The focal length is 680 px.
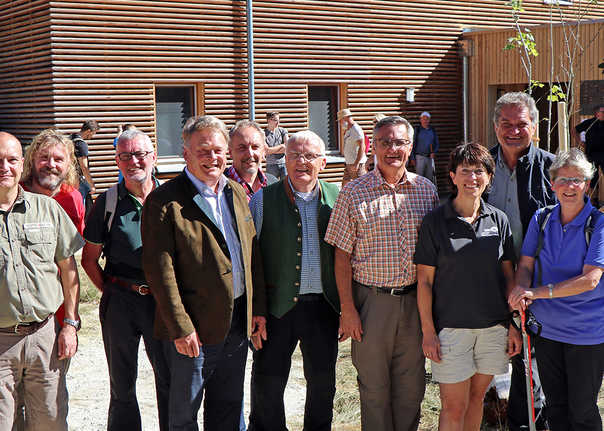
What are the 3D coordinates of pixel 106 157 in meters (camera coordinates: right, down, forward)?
(-3.25, -0.97, 11.62)

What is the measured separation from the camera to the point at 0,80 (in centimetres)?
1244

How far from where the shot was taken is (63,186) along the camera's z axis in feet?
12.7

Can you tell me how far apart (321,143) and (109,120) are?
8.69 m

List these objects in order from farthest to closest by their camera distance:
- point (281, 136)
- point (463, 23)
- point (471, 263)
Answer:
1. point (463, 23)
2. point (281, 136)
3. point (471, 263)

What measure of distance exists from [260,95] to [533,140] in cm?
935

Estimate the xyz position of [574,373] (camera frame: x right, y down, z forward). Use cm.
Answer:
(132, 77, 324)

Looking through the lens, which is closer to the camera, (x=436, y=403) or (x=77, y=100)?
(x=436, y=403)

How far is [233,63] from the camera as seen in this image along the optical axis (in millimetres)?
12653

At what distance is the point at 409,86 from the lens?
14.8 m

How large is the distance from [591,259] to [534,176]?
703 mm

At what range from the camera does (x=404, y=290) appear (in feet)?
11.4

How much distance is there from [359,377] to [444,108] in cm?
1257

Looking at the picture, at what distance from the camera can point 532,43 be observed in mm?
6688

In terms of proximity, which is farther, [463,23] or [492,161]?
[463,23]

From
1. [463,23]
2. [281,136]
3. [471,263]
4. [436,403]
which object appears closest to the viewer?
[471,263]

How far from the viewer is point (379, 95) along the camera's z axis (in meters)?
14.5

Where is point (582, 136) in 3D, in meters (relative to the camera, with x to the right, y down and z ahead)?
(5.02, -1.42, 12.10)

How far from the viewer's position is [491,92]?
15112 millimetres

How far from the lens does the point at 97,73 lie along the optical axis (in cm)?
1144

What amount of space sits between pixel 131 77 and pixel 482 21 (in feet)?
27.0

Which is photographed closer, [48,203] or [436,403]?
[48,203]

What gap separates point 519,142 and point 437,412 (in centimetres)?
196
